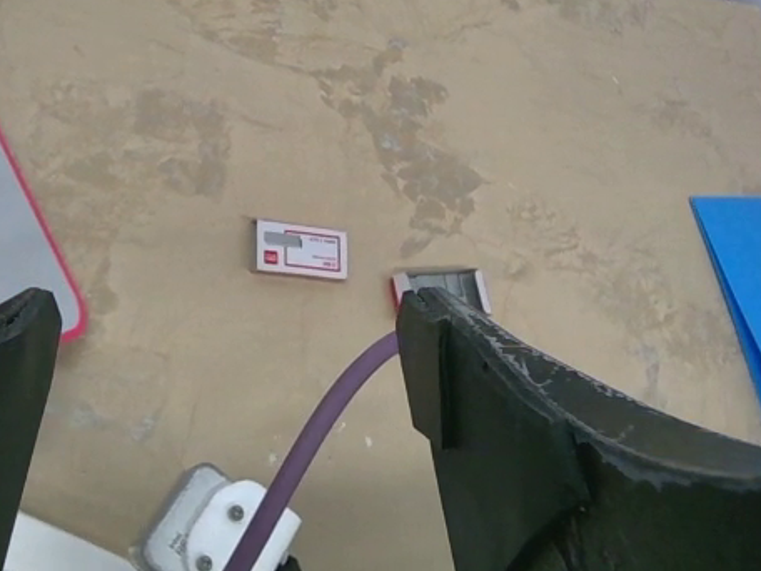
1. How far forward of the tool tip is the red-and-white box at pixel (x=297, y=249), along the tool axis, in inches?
~8.9 in
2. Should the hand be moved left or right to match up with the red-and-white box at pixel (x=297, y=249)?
right
